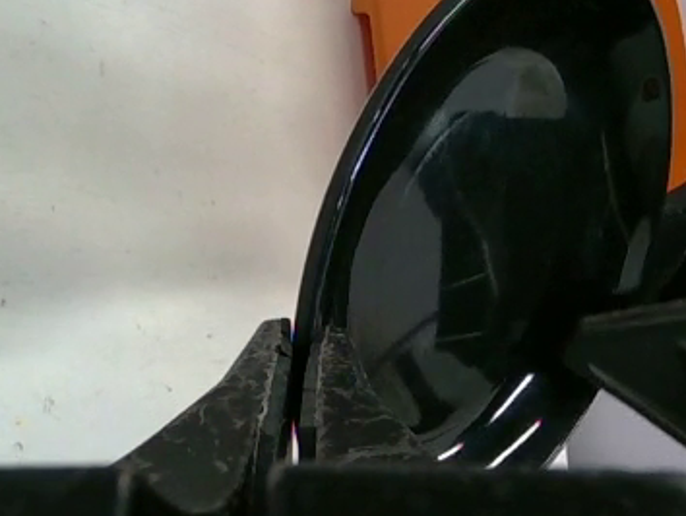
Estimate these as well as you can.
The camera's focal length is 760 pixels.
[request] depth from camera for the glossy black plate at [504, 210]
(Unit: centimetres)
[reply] About 21.1 cm.
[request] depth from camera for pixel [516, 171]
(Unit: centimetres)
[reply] About 20.8 cm.
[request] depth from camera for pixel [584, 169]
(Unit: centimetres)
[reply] About 22.3 cm.
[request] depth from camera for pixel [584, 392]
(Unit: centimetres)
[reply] About 24.1 cm.
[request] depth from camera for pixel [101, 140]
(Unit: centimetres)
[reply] About 33.9 cm.
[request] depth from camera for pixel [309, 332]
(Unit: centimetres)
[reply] About 13.2 cm.
